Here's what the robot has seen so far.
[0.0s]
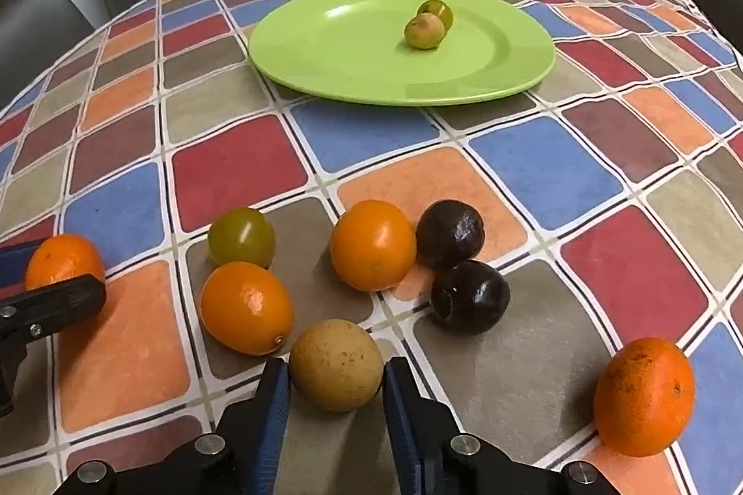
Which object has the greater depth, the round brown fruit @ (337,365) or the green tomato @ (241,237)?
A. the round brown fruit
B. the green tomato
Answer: B
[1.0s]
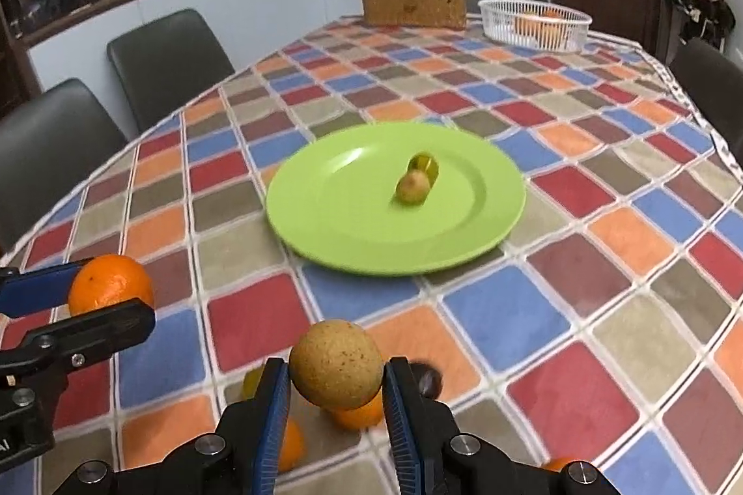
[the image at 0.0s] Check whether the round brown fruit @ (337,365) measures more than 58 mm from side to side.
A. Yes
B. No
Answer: B
